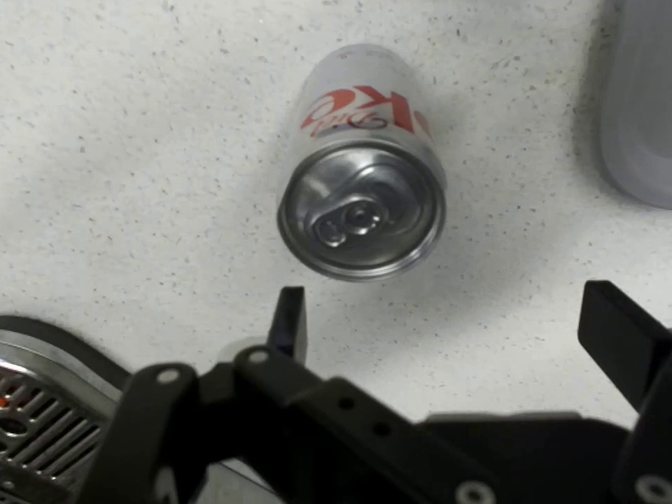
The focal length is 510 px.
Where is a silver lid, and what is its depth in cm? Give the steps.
Pixel: (362, 204)
Edge pixels: (292, 178), (432, 245)
Span in the image = √((432 - 292)² + (245 - 178)²) = 155 px
Actual span ≈ 5.1 cm
Distance = focal length · actual span / span in the image = 510 · 5.1 / 155 = 16.8 cm
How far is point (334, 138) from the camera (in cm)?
14.9
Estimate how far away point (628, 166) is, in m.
0.244
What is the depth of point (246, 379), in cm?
10.6
